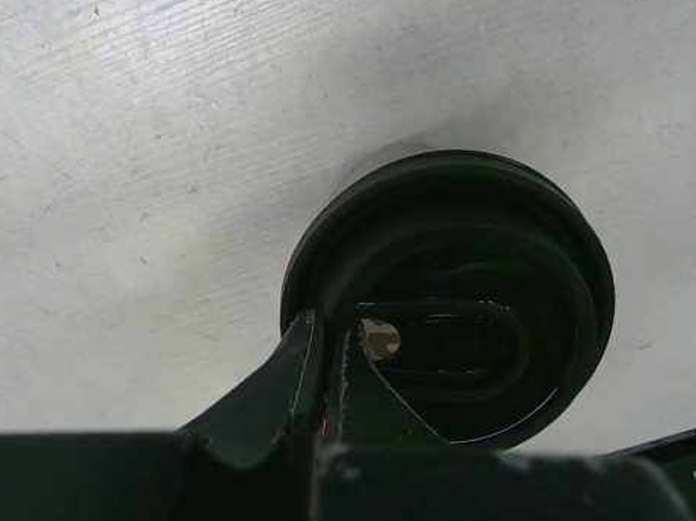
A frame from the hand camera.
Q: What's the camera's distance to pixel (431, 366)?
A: 0.151 m
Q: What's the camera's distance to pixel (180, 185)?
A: 0.243 m
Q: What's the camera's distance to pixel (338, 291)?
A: 0.136 m
